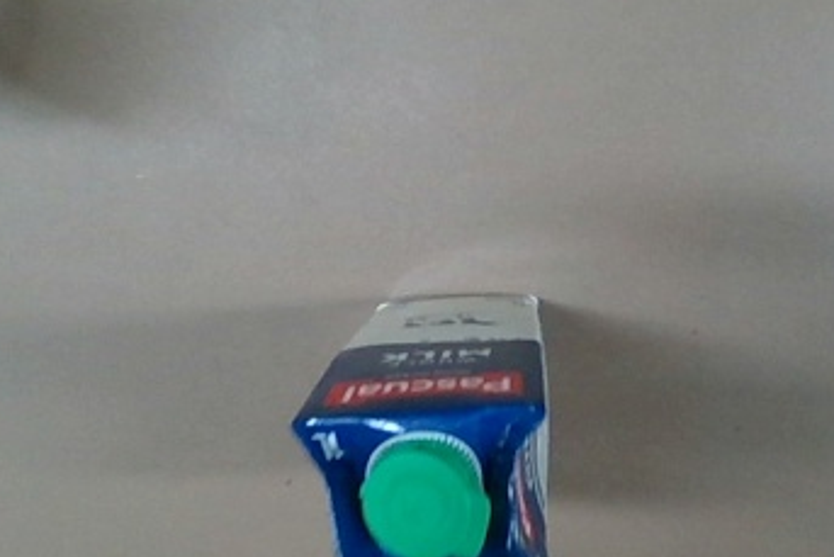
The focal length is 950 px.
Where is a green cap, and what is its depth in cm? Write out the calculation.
Position in the image: (426, 502)
Endpoints: (363, 499), (487, 499)
Apparent size = 487 − 363 = 124 px
Real size ≈ 3.3 cm
Depth = focal length × real size / apparent size = 950 × 3.3 / 124 = 25.3 cm
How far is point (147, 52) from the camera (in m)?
0.434
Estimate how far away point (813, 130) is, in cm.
42.9
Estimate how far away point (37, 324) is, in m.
0.454
